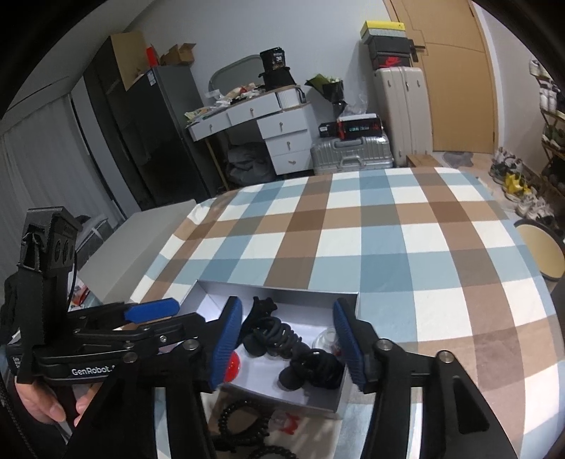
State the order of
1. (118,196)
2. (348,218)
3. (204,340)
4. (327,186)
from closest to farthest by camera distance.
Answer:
(204,340)
(348,218)
(327,186)
(118,196)

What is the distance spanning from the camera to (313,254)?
0.31m

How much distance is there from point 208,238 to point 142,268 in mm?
166

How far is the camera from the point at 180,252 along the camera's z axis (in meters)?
0.43

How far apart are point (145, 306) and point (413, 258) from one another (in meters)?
0.31

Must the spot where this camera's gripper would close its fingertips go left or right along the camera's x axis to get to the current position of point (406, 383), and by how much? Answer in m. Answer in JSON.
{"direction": "right", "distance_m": 0.036}

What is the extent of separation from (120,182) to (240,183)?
1812 millimetres

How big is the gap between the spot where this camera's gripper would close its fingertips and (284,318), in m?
0.10

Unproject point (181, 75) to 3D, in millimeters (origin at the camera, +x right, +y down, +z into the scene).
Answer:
(-983, -1559, 1353)

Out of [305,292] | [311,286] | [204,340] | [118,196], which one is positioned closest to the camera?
[204,340]

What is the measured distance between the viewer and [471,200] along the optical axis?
0.946 ft

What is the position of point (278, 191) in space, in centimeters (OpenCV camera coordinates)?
(-2.4, -13.1, 51.2)

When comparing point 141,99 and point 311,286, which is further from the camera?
point 141,99

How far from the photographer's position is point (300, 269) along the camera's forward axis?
29.4 centimetres

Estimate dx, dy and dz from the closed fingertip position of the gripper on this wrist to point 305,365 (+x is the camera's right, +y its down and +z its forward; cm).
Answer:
(1.2, 5.5, 1.8)

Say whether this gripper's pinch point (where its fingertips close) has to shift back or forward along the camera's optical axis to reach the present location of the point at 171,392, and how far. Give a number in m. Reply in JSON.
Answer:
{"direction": "back", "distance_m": 0.080}

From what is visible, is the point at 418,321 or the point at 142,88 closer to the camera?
the point at 418,321

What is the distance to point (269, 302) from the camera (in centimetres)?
19.7

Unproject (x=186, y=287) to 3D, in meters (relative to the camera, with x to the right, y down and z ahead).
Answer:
(-0.171, 0.071, 0.331)

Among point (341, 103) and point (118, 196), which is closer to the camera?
point (341, 103)

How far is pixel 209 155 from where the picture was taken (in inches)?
69.38

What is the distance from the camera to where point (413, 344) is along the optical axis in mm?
168

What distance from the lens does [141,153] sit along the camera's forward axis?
1.71 m

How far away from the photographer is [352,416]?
13.6 centimetres

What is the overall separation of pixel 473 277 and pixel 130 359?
12.33 inches

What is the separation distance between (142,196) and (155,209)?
213.0 centimetres

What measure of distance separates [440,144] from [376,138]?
0.99 m
